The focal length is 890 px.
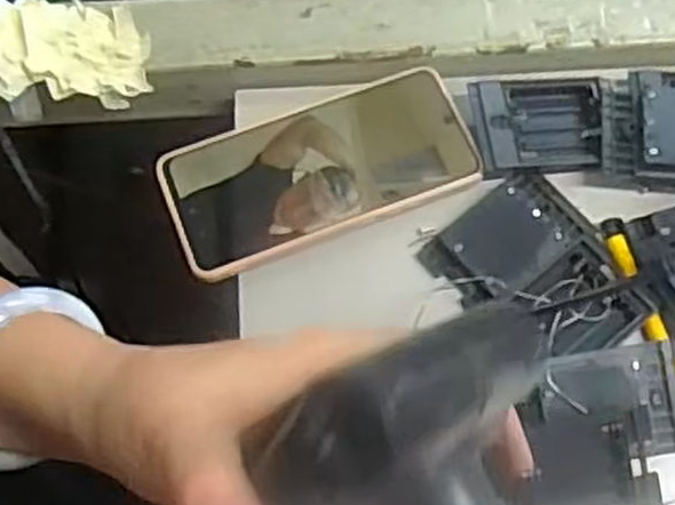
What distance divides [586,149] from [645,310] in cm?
9.8

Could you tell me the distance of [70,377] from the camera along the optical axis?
1.032 feet

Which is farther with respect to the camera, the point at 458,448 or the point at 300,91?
the point at 300,91

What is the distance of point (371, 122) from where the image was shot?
0.490 m

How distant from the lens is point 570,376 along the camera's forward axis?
1.372 feet

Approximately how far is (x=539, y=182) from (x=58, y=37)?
27.0 centimetres

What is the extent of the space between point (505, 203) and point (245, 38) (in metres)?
0.174

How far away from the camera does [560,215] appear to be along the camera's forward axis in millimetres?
471

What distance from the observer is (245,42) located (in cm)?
50.6

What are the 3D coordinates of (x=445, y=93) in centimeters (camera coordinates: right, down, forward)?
(6.1, -9.0, 50.0)

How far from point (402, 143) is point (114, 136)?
330 mm

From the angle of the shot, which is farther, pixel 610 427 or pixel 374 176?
pixel 374 176

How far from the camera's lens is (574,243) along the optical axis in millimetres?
459

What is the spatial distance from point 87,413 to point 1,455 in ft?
0.233

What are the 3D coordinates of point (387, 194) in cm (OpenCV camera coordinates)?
(2.7, -3.1, 47.2)

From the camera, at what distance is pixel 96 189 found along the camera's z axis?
0.751 m

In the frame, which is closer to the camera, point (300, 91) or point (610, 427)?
point (610, 427)

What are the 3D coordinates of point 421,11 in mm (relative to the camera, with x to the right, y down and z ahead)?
(48, -137, 509)

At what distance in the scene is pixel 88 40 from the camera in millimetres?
493

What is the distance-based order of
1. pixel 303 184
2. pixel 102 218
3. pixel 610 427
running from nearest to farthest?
pixel 610 427 → pixel 303 184 → pixel 102 218

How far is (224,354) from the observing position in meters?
0.292

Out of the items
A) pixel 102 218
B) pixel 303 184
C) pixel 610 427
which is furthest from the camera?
pixel 102 218

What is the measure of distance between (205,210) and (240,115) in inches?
2.47
